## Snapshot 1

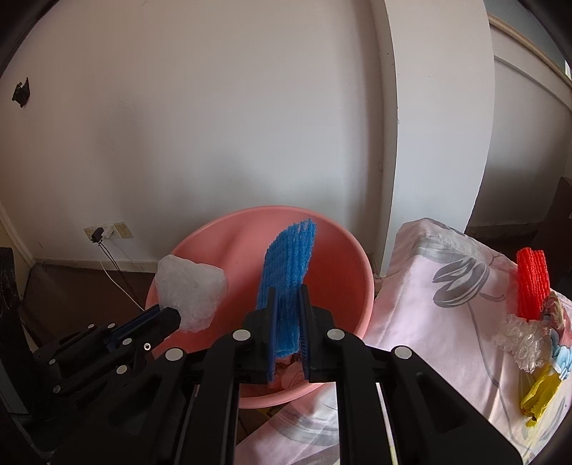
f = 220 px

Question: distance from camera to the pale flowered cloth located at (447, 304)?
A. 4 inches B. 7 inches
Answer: B

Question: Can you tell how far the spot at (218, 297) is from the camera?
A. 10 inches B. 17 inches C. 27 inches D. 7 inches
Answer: D

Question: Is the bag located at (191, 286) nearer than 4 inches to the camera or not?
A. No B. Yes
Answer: A

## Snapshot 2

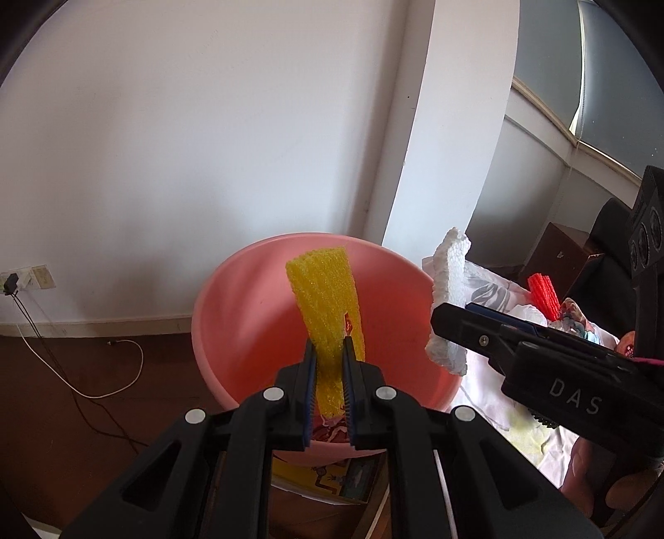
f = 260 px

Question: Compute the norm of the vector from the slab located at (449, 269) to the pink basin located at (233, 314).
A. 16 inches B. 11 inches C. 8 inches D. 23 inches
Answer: C

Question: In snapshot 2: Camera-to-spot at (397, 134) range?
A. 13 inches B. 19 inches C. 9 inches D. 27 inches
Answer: B

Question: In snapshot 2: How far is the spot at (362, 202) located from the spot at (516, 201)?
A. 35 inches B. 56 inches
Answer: A

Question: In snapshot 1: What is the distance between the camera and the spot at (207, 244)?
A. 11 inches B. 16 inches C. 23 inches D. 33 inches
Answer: A

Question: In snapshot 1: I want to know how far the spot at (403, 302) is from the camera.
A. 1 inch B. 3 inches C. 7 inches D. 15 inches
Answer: C

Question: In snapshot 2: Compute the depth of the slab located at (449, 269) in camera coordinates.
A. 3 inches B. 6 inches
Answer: B

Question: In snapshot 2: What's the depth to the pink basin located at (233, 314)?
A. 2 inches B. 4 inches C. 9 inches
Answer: C

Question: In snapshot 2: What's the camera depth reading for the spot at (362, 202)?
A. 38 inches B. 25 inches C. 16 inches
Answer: B

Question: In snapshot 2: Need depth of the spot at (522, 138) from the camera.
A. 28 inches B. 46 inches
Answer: A

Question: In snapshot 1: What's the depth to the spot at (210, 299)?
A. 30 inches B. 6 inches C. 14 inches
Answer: B

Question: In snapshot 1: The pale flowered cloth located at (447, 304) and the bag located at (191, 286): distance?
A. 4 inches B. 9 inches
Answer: B

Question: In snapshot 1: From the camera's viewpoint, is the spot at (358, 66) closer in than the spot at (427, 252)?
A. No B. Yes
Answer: A

